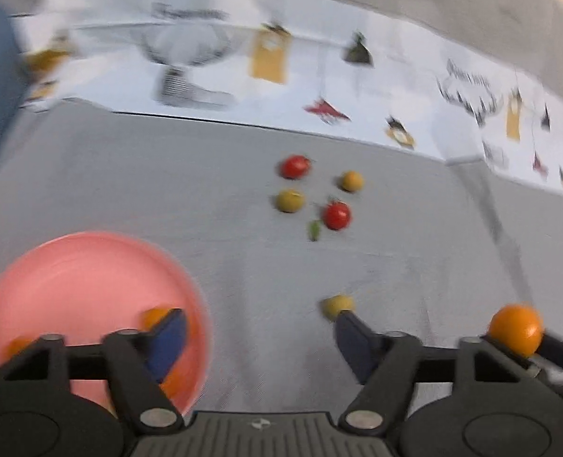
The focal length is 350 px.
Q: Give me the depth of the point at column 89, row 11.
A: Its depth is about 0.430 m.
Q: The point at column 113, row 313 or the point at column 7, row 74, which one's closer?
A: It looks like the point at column 113, row 313 is nearer.
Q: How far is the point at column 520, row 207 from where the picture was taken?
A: The camera is 0.568 m from the point at column 520, row 207.
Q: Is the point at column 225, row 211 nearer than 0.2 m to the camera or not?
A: No.
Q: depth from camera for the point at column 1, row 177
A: Maybe 0.299 m.
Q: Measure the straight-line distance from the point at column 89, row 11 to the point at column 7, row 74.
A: About 0.185 m.
